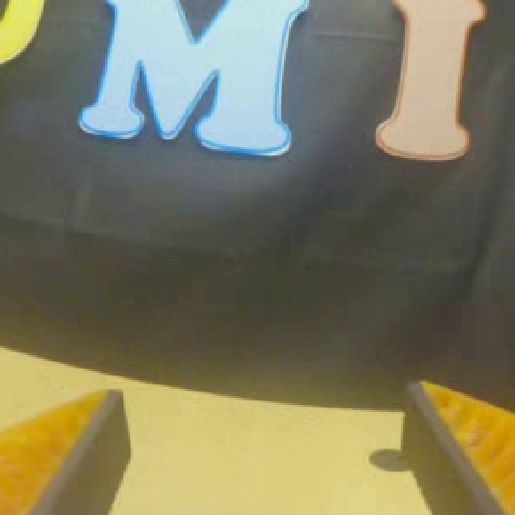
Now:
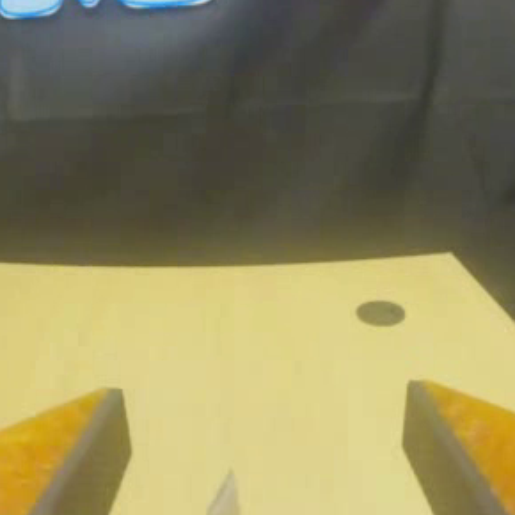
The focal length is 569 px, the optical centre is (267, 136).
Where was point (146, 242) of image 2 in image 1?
[177, 366]
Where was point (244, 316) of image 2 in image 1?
[257, 455]
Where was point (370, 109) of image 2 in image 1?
[416, 273]
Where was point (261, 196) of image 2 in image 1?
[297, 341]
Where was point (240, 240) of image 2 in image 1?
[268, 379]
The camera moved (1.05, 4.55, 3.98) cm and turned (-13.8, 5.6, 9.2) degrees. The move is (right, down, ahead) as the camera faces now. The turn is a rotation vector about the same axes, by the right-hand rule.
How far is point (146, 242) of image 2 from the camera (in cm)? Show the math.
Match in image 1: (177, 366)
Lens distortion: too large to triangulate
Depth ≈ 84.7 cm
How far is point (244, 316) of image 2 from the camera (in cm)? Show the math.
Match in image 1: (257, 455)
Lens distortion: too large to triangulate
Depth ≈ 58.6 cm
